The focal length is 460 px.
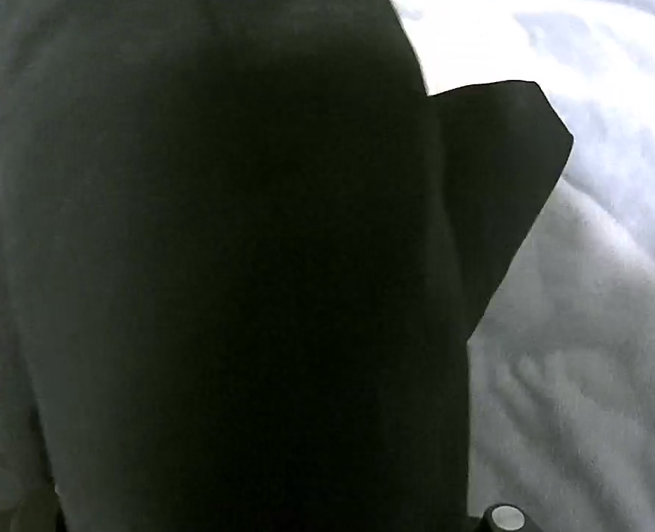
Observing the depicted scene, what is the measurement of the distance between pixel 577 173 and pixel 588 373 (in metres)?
0.107

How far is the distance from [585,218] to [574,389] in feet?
0.291

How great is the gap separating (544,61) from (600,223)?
0.380 ft

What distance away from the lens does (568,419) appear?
0.188 m

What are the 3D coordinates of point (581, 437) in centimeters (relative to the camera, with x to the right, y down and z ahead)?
(12.4, 7.6, 18.0)

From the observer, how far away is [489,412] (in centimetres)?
20.5

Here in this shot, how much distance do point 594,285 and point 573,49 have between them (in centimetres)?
15.8

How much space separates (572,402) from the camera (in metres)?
0.190

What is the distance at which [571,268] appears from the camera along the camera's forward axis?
215mm

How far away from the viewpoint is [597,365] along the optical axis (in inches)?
7.52

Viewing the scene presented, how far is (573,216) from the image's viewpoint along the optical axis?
8.77 inches

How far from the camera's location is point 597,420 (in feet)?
0.591

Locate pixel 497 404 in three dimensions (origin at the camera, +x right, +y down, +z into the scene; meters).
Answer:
(0.086, 0.065, 0.206)

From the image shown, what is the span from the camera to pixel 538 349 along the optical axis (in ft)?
0.684

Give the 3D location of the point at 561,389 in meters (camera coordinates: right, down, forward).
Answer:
(0.116, 0.056, 0.195)

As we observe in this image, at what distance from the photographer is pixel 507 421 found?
0.201 m
